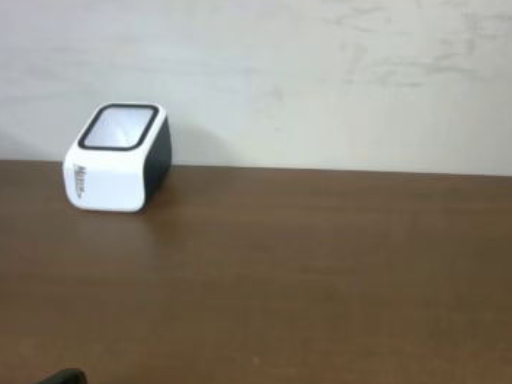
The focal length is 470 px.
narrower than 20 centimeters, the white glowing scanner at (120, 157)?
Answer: yes
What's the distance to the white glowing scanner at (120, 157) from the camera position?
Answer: 49.8 centimeters
